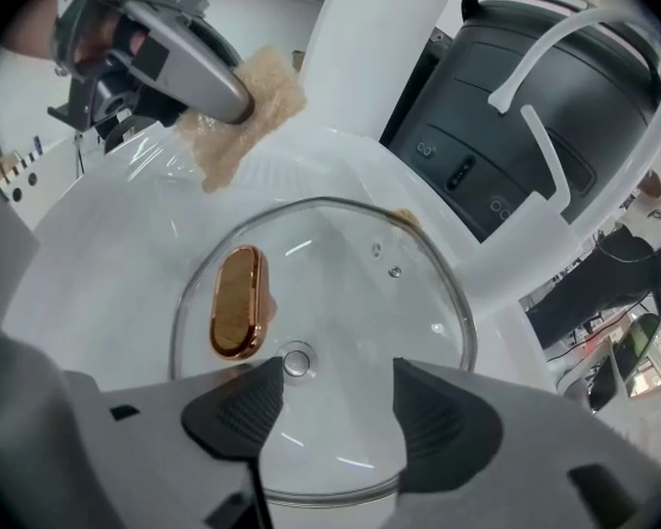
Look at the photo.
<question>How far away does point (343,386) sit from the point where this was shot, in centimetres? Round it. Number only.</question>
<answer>20</answer>
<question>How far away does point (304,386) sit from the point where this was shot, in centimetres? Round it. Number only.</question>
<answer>22</answer>
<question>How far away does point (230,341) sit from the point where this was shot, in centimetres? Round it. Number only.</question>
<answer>9</answer>
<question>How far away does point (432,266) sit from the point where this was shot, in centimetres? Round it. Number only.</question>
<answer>15</answer>
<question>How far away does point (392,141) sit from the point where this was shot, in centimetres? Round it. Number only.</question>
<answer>47</answer>
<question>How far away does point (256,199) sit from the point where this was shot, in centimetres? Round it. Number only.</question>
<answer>27</answer>
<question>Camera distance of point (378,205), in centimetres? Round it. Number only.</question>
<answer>23</answer>
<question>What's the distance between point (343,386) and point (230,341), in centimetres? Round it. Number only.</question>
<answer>18</answer>
